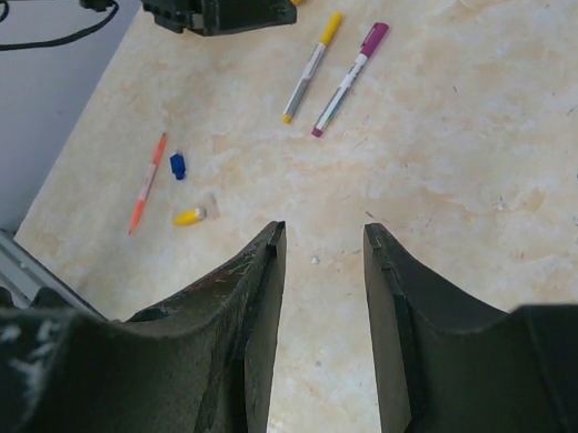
In what sideways direction, relative to this photo, does the purple cap at column 379, row 28 have to be moved to line up with the gripper?
(a) right (b) left

(b) left

Down or up: in the picture, where is the blue cap at column 177, row 160 compared with the purple cap at column 379, row 28?
(a) up (b) down

(b) down

Along the horizontal axis of the image, is the yellow cap at column 335, row 19 left or right of the blue cap at column 177, row 160?
(a) left (b) right

(b) right

To put the blue cap at column 177, row 160 at the yellow cap at column 335, row 19, which way in the frame must it move? Choose up or down.
(a) down (b) up

(b) up

